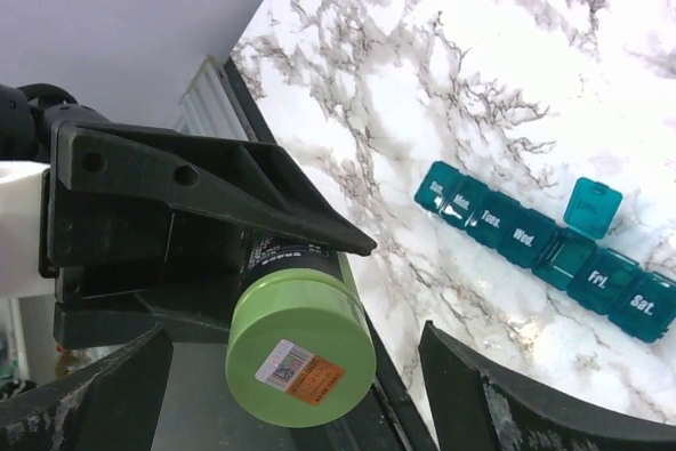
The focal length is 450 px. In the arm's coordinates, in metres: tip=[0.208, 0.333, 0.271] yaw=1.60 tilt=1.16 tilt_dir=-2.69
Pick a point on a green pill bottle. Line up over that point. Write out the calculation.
Green pill bottle: at (302, 356)
Going straight down, the gripper lands at: (295, 335)
Error right in the image: about 0.006 m
Error up in the image: about -0.007 m
Image right, in the arm's axes = (cos(yaw), sin(yaw)) = (cos(1.60), sin(1.60)) = (-0.029, 1.000)
Image up, in the arm's axes = (-sin(yaw), cos(yaw)) = (-1.000, -0.029)
Move = error right * image right + error up * image up = 0.006 * (-0.029, 1.000) + (-0.007) * (-1.000, -0.029) = (0.007, 0.006) m
New position = tip + move = (0.208, 0.333) + (0.007, 0.006) = (0.215, 0.339) m
Distance to move = sqrt(0.007^2 + 0.006^2) = 0.009 m
Already lined up (within 0.02 m)? 0.009 < 0.02, so yes
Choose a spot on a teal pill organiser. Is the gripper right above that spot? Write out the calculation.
Teal pill organiser: at (464, 202)
Going straight down, the gripper lands at: (295, 335)
Error right in the image: about -0.040 m (measured in the arm's xy plane; from this camera angle, the point appears right of the landing spot)
Error up in the image: about 0.101 m
Image right, in the arm's axes = (cos(yaw), sin(yaw)) = (cos(1.60), sin(1.60)) = (-0.029, 1.000)
Image up, in the arm's axes = (-sin(yaw), cos(yaw)) = (-1.000, -0.029)
Move = error right * image right + error up * image up = -0.040 * (-0.029, 1.000) + 0.101 * (-1.000, -0.029) = (-0.100, -0.043) m
New position = tip + move = (0.208, 0.333) + (-0.100, -0.043) = (0.108, 0.290) m
Distance to move = sqrt((-0.100)^2 + (-0.043)^2) = 0.109 m
Lined up (within 0.02 m)? 0.109 >= 0.02, so no
